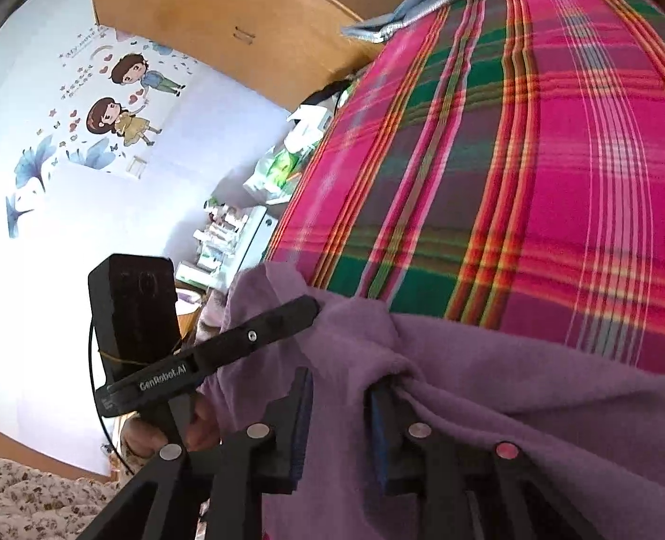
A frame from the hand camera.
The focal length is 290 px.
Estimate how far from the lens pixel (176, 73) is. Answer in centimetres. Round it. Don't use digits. One hundred eleven centimetres
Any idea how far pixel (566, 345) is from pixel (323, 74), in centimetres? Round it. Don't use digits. One hundred twenty-eight centimetres
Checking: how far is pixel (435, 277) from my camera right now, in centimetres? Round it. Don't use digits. Fourteen centimetres
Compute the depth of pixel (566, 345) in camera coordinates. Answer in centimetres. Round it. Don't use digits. Eight centimetres
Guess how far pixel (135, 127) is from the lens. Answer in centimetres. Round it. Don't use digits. One hundred seven centimetres
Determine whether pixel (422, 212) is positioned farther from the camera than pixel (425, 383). Yes
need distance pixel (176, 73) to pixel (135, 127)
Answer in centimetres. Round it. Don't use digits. Thirty-six centimetres
